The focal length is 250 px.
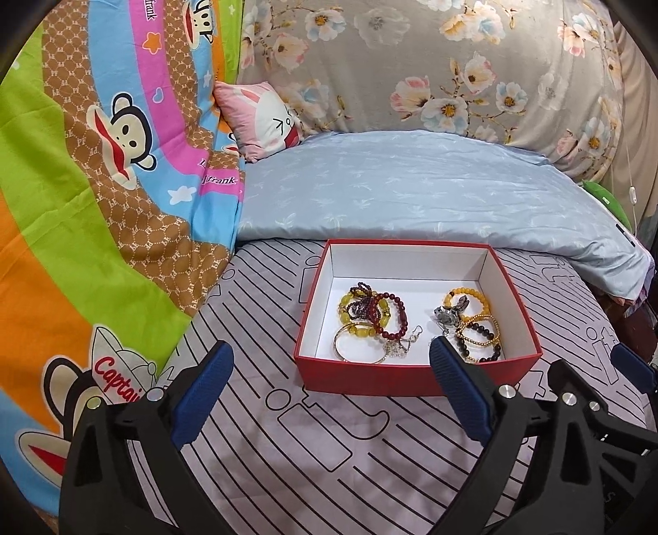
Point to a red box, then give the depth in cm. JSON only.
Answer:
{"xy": [411, 385], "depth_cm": 19.9}

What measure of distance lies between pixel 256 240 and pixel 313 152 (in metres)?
0.532

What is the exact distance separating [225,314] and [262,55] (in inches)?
43.52

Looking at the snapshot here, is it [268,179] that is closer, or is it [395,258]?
[395,258]

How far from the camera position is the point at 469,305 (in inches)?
11.70

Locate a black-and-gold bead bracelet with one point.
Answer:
(481,337)

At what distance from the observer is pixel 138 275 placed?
0.964ft

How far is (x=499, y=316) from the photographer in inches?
10.08

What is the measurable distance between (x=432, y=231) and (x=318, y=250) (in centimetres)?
19.5

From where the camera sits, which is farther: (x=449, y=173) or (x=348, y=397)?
(x=449, y=173)

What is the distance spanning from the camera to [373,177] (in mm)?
597

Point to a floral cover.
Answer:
(452,61)

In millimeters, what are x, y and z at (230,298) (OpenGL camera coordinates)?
(-144, -46, -346)

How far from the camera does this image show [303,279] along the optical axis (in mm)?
371

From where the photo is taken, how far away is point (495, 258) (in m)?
0.278

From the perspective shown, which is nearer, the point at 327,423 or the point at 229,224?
the point at 327,423

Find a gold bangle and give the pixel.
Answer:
(354, 347)

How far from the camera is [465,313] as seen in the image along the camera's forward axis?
288 millimetres

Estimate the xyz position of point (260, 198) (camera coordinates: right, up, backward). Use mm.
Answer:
(-153, 152, -535)

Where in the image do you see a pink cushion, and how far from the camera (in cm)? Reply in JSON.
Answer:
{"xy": [263, 115], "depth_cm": 78.4}

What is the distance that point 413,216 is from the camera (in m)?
0.431

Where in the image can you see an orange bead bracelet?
(470, 292)

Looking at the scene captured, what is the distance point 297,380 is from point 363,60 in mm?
1114
